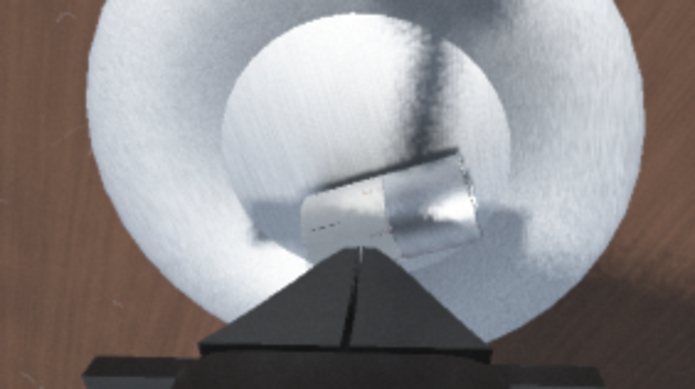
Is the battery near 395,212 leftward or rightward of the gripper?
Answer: right
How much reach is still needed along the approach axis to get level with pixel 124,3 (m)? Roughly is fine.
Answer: 0.04 m
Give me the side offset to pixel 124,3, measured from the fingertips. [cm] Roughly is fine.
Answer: left by 8 cm
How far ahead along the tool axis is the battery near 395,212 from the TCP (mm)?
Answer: 20 mm
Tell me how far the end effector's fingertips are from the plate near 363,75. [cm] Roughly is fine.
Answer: 7 cm
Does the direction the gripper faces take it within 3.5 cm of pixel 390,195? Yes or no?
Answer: yes
